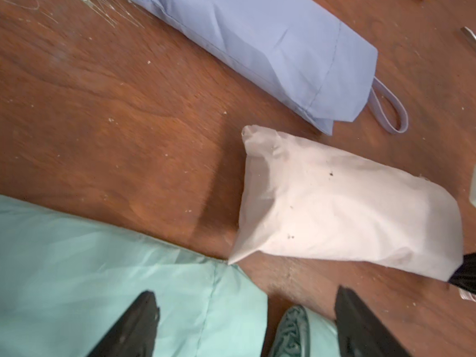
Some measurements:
Prompt: What is the projected distance from the fingertips to the mint sleeve seen at (28,272) along the approach direction? Report lengths in inches. Round it. Just the number.
Response: 1

Prompt: gripper has to go right for the mint sleeve seen at (28,272)? Write 1 for yes and 0 for no.
Response: 0

